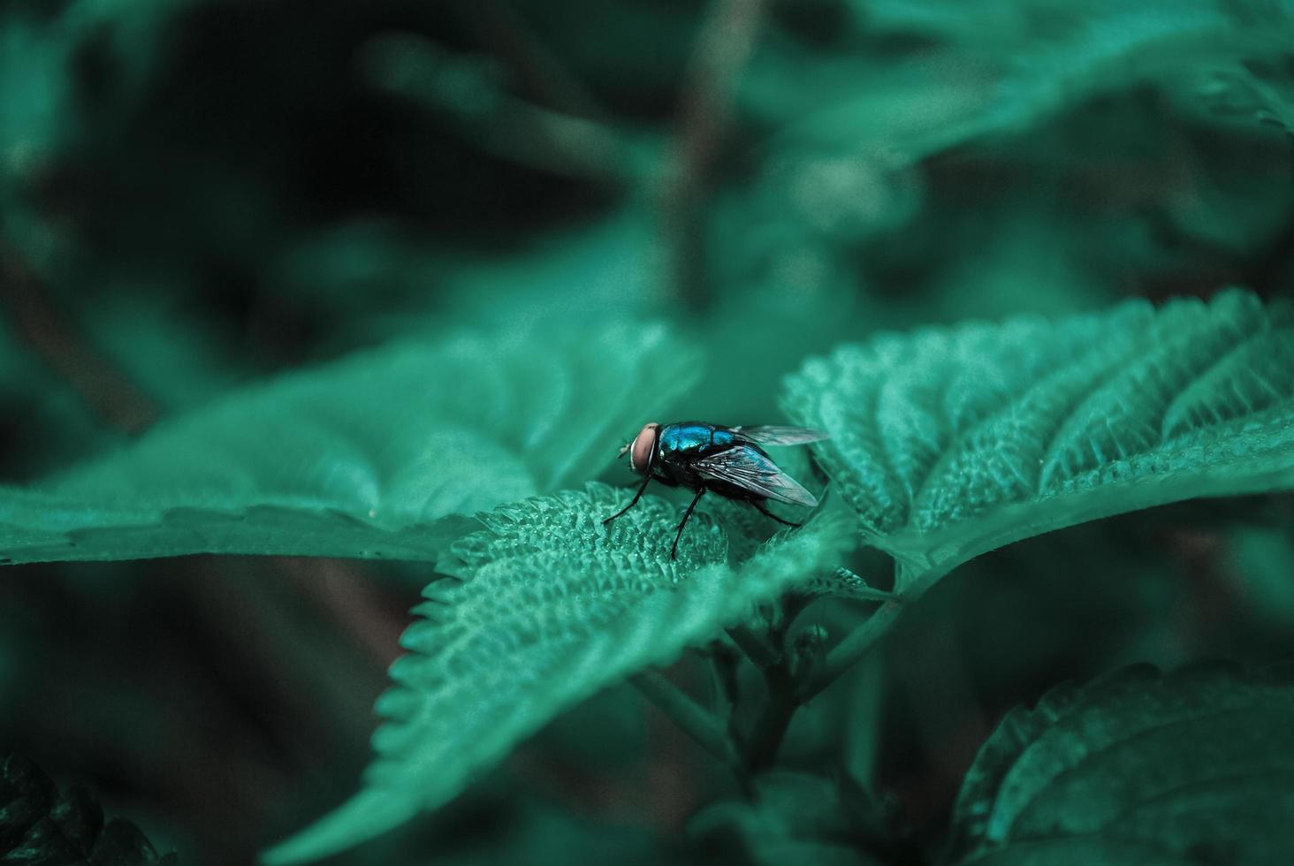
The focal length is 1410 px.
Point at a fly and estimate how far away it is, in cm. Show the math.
Location: (716, 465)
Opposite edges: (620, 454), (817, 498)
Span in the image = √((817 - 620)² + (498 - 454)²) = 202 px
Real span ≈ 1.1 cm
Distance from the camera = focal length × real span / span in the image = 1410 × 1.1 / 202 = 7.7 cm
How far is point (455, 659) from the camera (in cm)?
5.5
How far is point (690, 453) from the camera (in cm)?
7.8
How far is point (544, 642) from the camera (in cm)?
5.6
